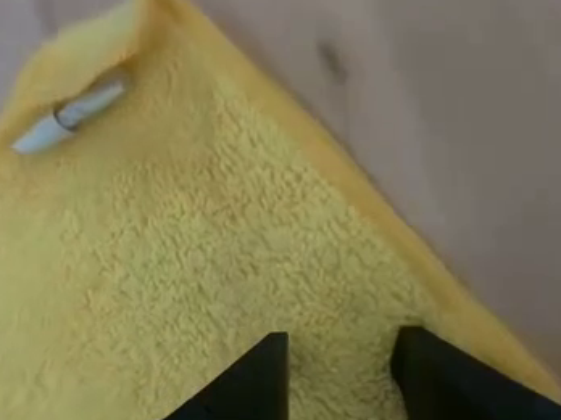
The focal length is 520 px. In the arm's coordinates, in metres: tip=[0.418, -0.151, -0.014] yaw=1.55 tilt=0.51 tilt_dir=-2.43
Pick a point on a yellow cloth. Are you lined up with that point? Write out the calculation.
Yellow cloth: at (108, 256)
Spot straight below the gripper: (342, 354)
Error right in the image ≈ -0.058 m
Error up in the image ≈ 0.021 m
Image right, in the arm's axes = (cos(yaw), sin(yaw)) = (cos(1.55), sin(1.55)) = (0.021, 1.000)
Image up, in the arm's axes = (-sin(yaw), cos(yaw)) = (-1.000, 0.021)
Move = error right × image right + error up × image up = -0.058 × (0.021, 1.000) + 0.021 × (-1.000, 0.021) = (-0.022, -0.058) m
Goal = tip + move = (0.418, -0.151) + (-0.022, -0.058) = (0.396, -0.209) m
Distance to move = √((-0.022)² + (-0.058)²) = 0.062 m
Lined up (within 0.02 m)? 0.062 ≥ 0.02, so no
